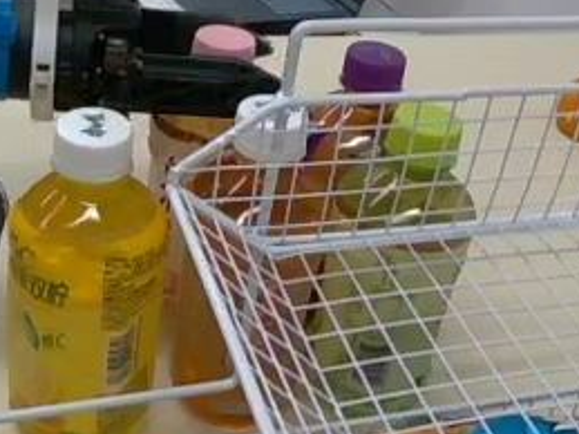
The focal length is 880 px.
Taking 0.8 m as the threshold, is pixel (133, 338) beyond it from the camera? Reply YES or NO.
NO
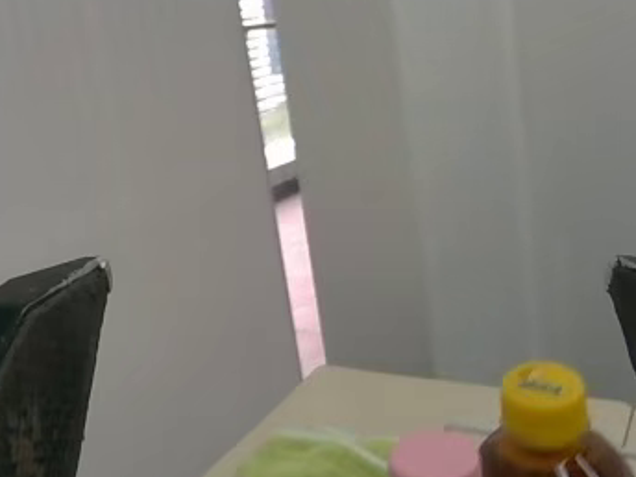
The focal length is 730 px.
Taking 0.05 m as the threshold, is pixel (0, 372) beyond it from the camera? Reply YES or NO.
YES
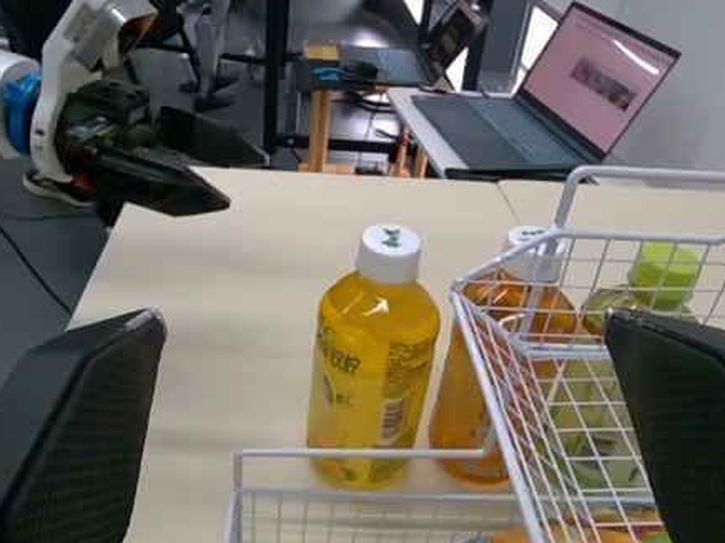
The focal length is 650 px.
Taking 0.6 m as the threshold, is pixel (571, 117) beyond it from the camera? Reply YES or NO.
YES
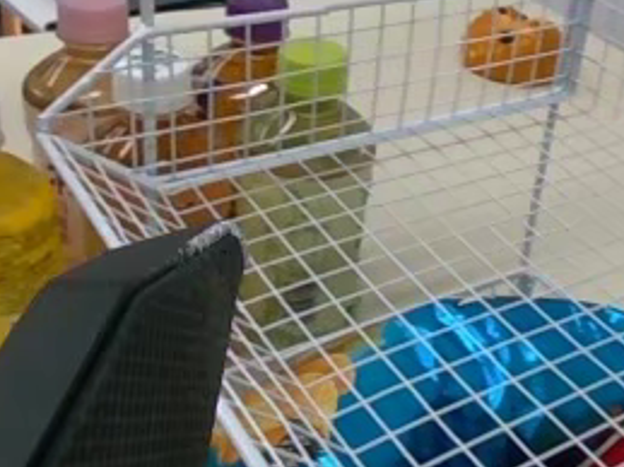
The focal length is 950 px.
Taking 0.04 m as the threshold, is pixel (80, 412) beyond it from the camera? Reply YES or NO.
YES
